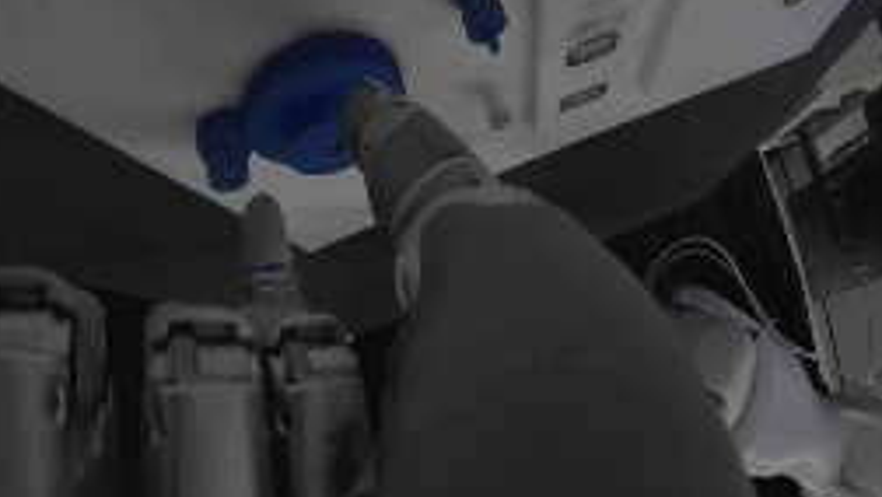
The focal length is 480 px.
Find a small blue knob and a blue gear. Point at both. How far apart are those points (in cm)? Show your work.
Small blue knob: pixel (218, 138), depth: about 16.1 cm
Blue gear: pixel (295, 103), depth: about 15.1 cm
Offset in the image plane: about 3.0 cm
Depth offset = 16.1 - 15.1 = 1.0 cm
Distance = sqrt(offset in the image plane^2 + depth offset^2) = sqrt(3.0^2 + 1.0^2) = 3.2 cm
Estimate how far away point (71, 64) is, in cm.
12.2
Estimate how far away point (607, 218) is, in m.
0.492
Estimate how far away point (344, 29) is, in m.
0.148
